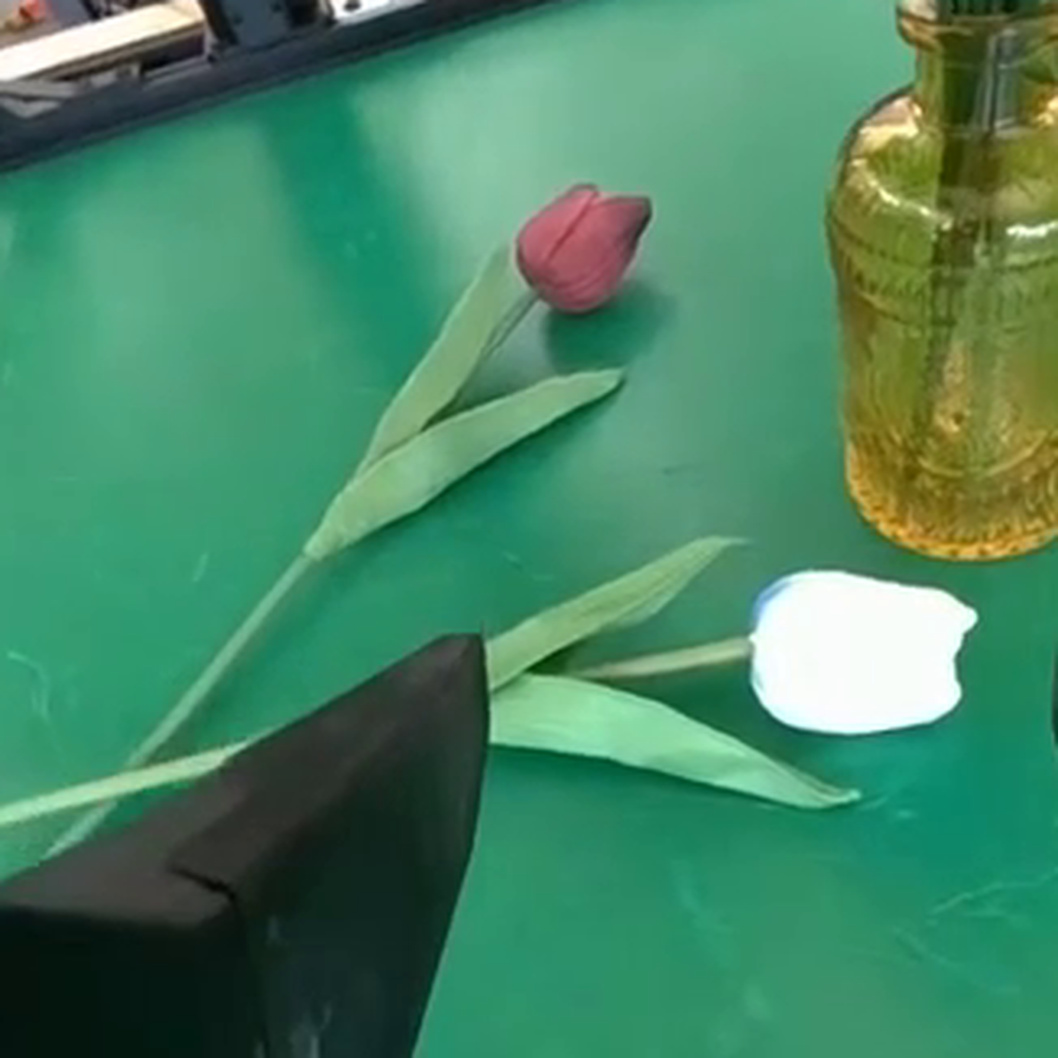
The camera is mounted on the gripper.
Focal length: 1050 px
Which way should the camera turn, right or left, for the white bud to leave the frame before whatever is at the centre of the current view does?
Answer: left
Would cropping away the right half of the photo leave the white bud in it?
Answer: no
